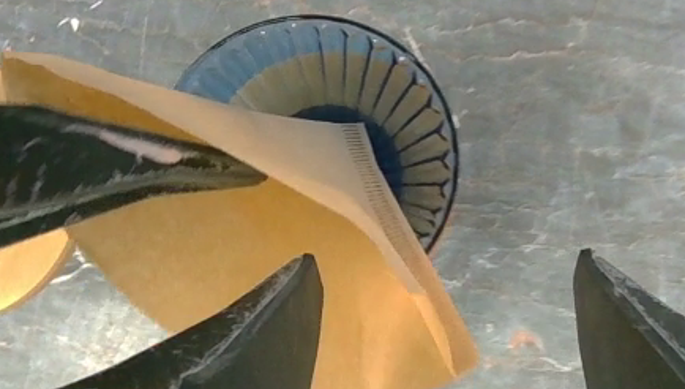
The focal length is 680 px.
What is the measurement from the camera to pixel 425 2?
421 mm

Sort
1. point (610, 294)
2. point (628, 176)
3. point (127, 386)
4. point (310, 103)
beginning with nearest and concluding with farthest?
point (127, 386)
point (610, 294)
point (310, 103)
point (628, 176)

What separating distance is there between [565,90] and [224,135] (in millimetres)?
287

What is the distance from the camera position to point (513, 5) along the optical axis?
0.41m

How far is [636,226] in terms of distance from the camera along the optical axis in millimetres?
393

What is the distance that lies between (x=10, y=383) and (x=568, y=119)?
36.5cm

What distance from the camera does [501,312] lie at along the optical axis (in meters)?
0.40

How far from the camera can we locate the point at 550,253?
0.40 m

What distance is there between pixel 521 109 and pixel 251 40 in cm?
22.9

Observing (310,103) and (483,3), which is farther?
(483,3)

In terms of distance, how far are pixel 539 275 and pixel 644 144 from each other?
0.10 meters

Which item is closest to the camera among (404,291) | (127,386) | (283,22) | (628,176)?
(127,386)

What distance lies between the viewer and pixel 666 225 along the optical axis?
0.39 meters

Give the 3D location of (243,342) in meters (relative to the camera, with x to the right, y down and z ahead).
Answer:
(-0.013, 0.021, 0.099)

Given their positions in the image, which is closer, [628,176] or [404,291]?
[404,291]

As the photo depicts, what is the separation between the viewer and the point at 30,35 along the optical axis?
1.469 ft

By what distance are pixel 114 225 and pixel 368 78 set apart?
97 mm

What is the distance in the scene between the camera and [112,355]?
425mm

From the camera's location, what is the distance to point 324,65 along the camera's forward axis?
237 mm

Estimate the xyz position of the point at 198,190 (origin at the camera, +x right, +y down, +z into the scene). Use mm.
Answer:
(-35, -1, 179)

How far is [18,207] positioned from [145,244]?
0.06 m

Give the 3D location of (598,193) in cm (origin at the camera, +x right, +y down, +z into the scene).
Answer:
(15.7, 0.0, 39.8)
